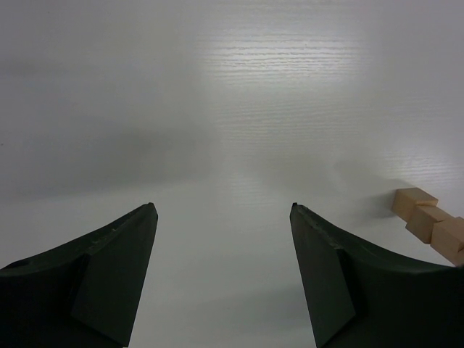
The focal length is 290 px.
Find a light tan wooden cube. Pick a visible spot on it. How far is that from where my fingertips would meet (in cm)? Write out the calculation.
Where the fingertips would meet: pixel (221, 209), depth: about 14.9 cm
Light tan wooden cube: pixel (446, 242), depth: about 26.7 cm
Ahead = object depth - fingertip depth = 26.7 - 14.9 = 11.8 cm
Right of the fingertips: about 20.8 cm
Down from the fingertips: about 4.6 cm
Straight-line distance = sqrt(ahead^2 + right^2 + down^2) = sqrt(11.8^2 + 20.8^2 + 4.6^2) = 24.4 cm
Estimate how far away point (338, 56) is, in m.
0.250
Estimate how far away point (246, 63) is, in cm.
23.7
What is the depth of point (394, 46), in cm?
25.6
